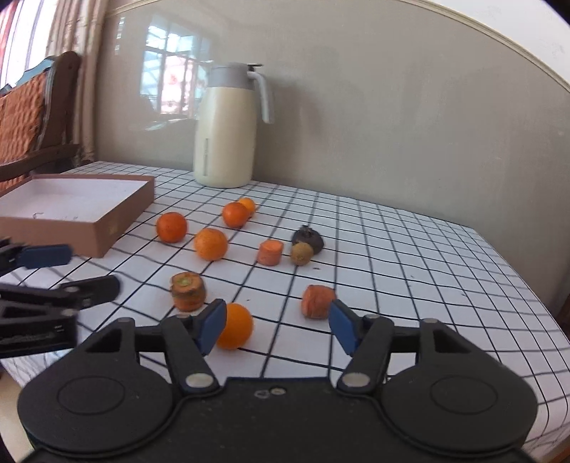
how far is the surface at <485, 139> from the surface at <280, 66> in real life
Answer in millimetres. 555 millimetres
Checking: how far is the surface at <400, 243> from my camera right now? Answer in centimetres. 41.7 centimetres
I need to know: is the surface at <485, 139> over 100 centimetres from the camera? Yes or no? no
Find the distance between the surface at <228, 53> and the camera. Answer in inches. 21.7 inches
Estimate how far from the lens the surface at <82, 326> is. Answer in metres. 0.175 metres
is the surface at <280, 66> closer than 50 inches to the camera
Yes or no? yes
